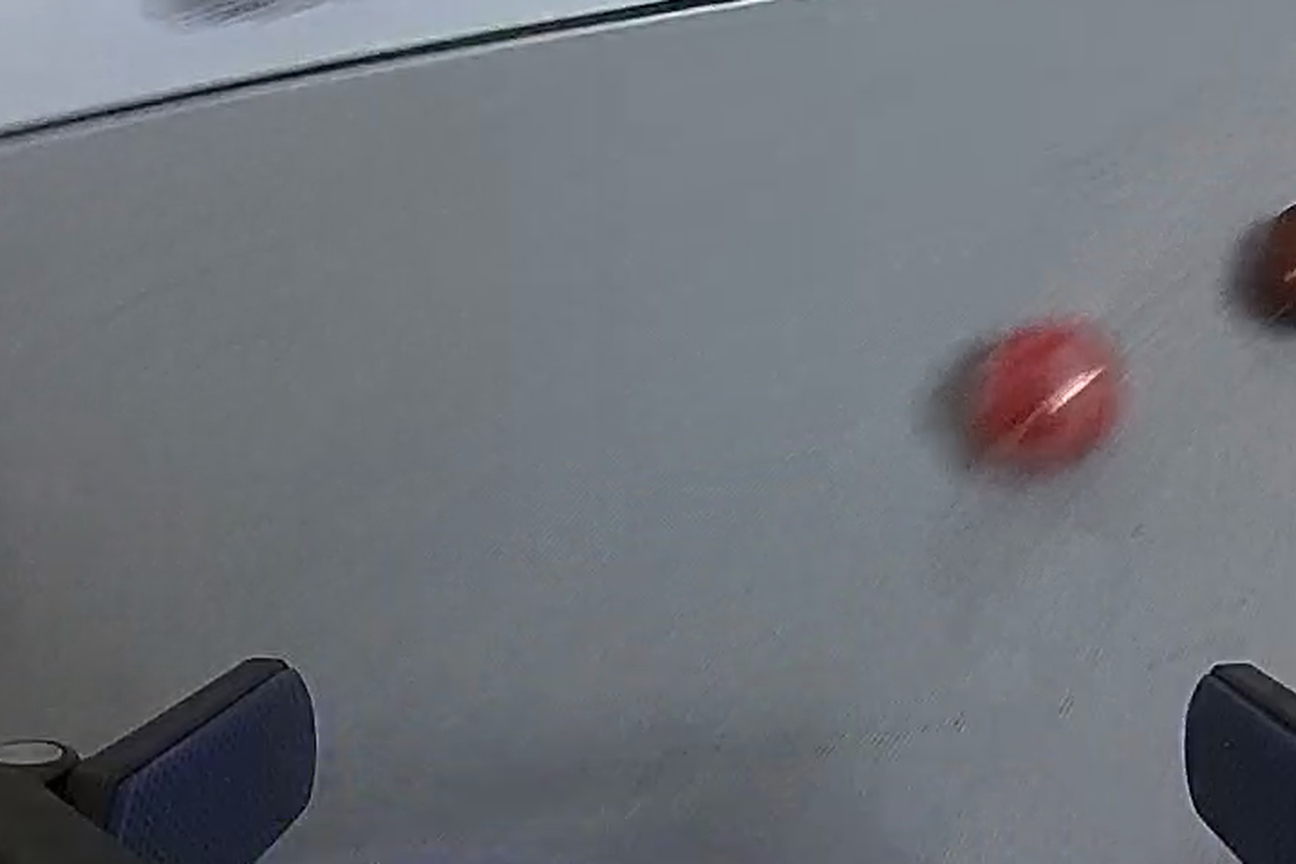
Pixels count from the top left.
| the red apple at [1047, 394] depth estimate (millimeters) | 274 |
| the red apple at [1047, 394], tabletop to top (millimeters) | 19 |
